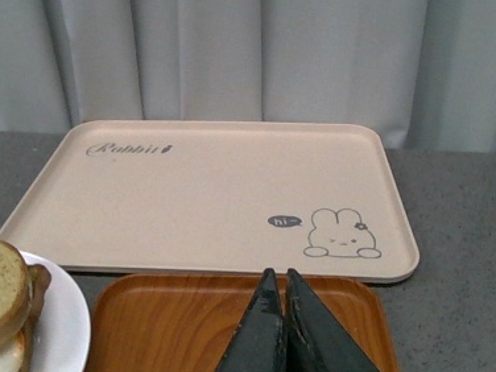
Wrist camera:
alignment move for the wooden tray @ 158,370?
5.3 centimeters to the left and 23.8 centimeters down should do it.
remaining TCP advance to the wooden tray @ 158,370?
Estimated 16.8 centimeters.
